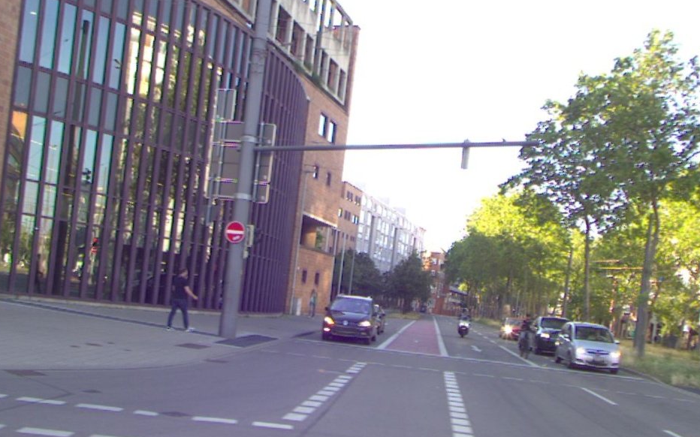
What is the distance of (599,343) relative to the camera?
25526 mm

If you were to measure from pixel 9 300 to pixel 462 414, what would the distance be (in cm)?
1772

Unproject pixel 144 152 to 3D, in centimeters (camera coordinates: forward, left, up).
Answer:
(2740, 754, 229)

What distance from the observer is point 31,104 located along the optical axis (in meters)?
24.5

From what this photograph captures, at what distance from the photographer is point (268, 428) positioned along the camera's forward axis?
8.66 metres

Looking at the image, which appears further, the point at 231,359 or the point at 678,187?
the point at 678,187

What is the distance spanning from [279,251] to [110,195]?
41.5 feet

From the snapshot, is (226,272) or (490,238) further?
(490,238)

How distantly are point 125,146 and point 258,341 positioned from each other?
8869mm

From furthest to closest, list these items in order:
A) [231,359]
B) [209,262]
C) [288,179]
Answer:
[288,179], [209,262], [231,359]

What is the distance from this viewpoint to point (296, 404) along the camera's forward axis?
1091 centimetres

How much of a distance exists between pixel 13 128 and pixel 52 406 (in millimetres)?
21136

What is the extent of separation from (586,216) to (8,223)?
30.2 m

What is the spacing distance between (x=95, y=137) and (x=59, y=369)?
1540 cm

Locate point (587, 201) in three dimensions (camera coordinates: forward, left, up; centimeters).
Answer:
(3822, -1196, 72)

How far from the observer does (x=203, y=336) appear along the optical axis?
21817mm

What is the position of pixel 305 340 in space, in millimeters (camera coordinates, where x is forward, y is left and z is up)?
(26459, 1637, -4279)

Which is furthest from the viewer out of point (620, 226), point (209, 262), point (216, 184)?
point (620, 226)

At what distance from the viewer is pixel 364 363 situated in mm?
19532

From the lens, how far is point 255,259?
3398 centimetres

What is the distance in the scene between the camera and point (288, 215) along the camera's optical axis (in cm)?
3918

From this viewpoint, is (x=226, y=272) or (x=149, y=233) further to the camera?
(x=226, y=272)

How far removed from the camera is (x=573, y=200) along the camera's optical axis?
153 ft
